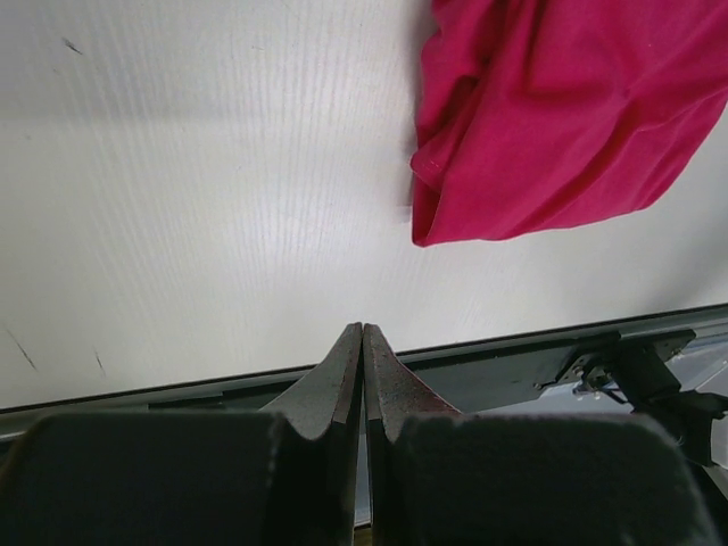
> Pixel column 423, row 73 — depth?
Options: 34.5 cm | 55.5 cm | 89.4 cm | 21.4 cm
21.4 cm
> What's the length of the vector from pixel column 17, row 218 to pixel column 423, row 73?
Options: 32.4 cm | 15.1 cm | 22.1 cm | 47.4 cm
22.1 cm
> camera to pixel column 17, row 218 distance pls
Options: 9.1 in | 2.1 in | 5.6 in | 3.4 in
9.1 in
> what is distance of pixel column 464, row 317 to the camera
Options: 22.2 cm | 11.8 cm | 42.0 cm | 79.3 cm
42.0 cm
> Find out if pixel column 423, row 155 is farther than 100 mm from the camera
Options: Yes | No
Yes
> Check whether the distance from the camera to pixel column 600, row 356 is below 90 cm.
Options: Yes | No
Yes
